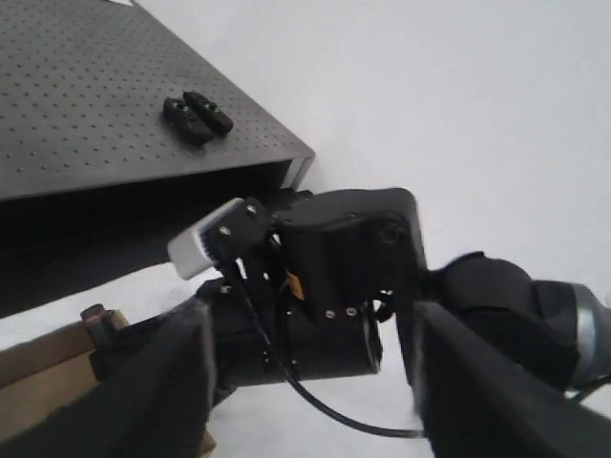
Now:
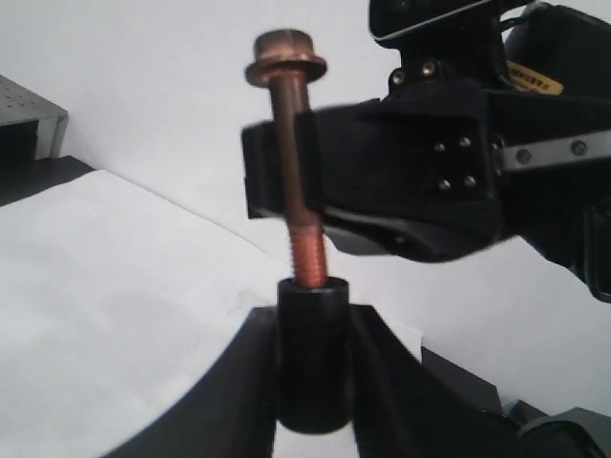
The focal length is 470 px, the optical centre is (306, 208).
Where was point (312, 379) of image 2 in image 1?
moved
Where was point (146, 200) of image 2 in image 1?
hidden
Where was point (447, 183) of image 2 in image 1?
moved
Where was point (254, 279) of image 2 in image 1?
hidden
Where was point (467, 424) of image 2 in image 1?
on the gripper
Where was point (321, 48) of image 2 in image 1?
[588, 138]
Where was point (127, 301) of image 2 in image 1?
hidden
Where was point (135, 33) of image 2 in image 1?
[392, 96]
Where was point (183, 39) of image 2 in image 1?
[437, 108]
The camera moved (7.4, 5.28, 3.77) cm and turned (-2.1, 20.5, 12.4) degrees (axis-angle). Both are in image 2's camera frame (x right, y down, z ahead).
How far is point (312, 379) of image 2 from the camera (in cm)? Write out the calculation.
Same point in image 1: it moved, so can't triangulate
Depth by eye: about 10.1 cm
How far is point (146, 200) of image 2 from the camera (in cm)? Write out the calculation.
Same point in image 1: hidden, so can't triangulate
Depth by eye: about 73.4 cm
